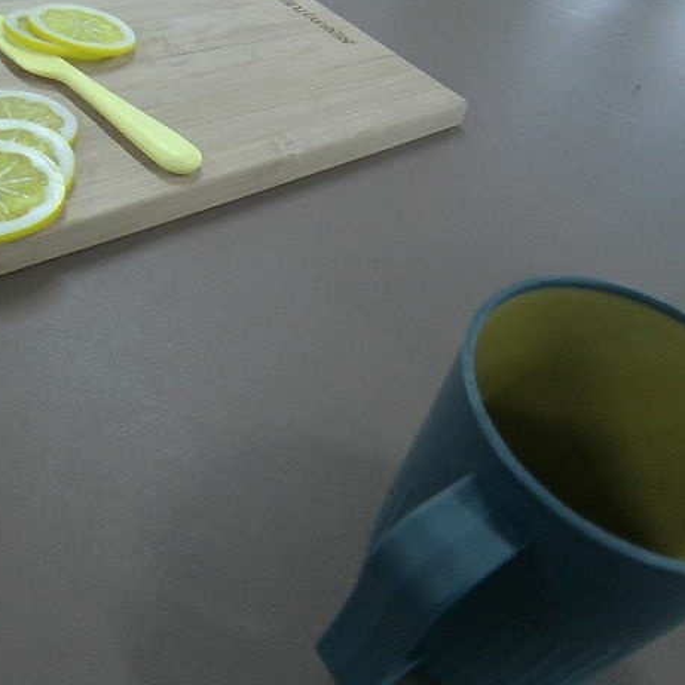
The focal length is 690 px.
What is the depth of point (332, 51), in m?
0.437
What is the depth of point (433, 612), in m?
0.132
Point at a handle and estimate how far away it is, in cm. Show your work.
Position in the image: (446, 544)
Edge pixels: (373, 550), (442, 612)
Apparent size = sqrt((442 - 373)^2 + (612 - 550)^2) = 93 px
True size ≈ 1.8 cm
Depth = focal length * true size / apparent size = 690 * 1.8 / 93 = 13.4 cm
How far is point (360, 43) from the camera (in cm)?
45.1
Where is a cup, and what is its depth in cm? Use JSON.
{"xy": [586, 418], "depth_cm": 21.3}
